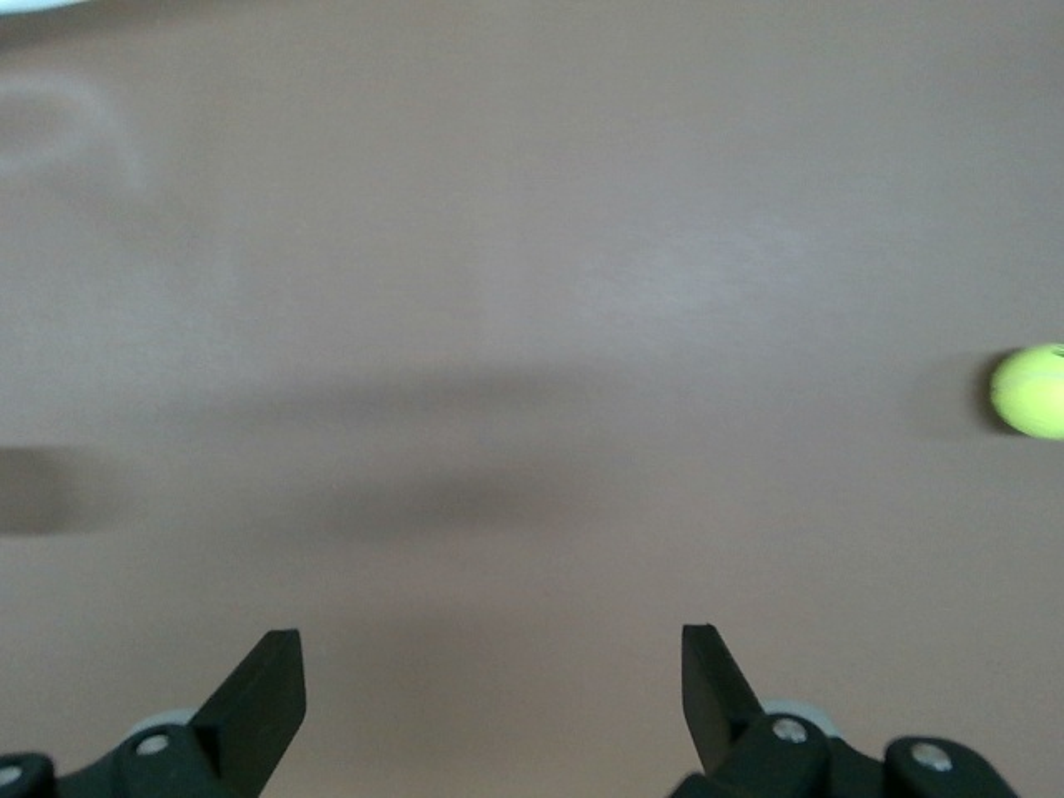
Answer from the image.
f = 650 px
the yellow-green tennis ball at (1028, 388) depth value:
0.441m
